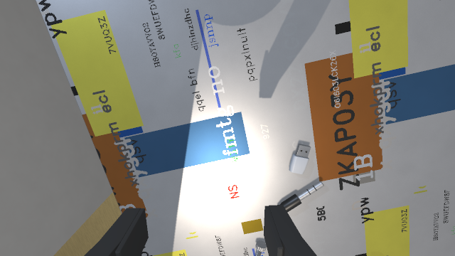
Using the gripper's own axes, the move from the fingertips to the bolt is 5.1 centimetres right, 11.4 centimetres down and 9.9 centimetres forward.
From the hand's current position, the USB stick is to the right.
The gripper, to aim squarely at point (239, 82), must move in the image up.
